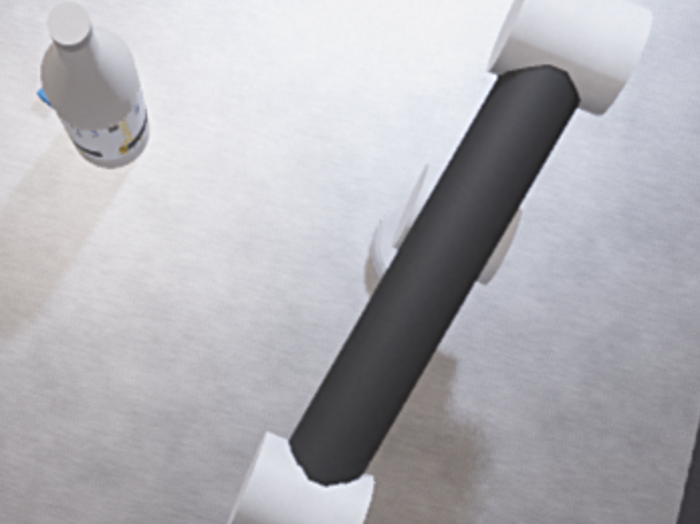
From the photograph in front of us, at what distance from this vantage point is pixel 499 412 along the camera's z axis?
3.494 feet

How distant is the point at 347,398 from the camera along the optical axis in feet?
2.480

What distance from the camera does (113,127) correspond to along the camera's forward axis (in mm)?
912

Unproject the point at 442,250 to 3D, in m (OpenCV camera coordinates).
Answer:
(0.060, -0.007, 0.753)

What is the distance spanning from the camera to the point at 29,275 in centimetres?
103.0

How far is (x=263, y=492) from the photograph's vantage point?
0.746m

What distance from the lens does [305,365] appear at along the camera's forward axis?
3.444ft

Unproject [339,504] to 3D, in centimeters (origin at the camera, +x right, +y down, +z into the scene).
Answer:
(-0.7, 16.3, 75.2)

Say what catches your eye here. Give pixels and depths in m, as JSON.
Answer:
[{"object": "bottle", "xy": [93, 89], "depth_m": 0.840}]

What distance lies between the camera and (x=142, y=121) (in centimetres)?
97.8

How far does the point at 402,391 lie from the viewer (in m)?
0.763
